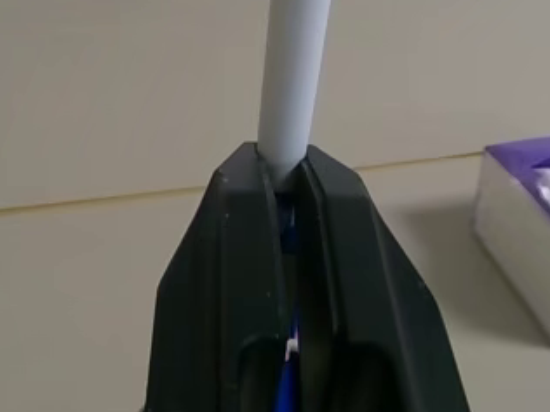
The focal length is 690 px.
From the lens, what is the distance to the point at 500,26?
658 mm

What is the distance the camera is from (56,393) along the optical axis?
33.2 cm

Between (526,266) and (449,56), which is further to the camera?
(449,56)

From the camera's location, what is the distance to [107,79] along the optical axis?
1.906 feet

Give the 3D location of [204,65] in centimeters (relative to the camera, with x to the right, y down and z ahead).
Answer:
(-6.4, -12.6, 60.1)

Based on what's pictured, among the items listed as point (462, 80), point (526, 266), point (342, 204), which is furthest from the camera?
point (462, 80)

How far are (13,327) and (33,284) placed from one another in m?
0.03

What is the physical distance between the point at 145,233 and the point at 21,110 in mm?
196

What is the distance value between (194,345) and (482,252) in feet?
1.16

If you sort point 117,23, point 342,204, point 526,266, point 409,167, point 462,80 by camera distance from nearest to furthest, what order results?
point 342,204, point 526,266, point 409,167, point 462,80, point 117,23

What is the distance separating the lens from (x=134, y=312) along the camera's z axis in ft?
1.23

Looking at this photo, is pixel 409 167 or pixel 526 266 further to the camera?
pixel 409 167

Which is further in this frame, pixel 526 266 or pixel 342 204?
pixel 526 266

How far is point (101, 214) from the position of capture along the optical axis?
0.44 metres

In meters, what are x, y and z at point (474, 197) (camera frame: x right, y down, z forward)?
(0.118, -0.006, 0.421)

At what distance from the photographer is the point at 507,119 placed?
0.53 metres

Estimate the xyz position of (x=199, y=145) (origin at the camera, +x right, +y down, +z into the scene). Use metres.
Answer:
(-0.056, -0.045, 0.498)

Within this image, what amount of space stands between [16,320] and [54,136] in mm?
185

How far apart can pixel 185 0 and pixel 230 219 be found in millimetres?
662

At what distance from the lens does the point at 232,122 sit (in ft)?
1.72

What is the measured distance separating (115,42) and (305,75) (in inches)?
22.18

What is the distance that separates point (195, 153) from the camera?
0.49m

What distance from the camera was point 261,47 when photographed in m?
0.63
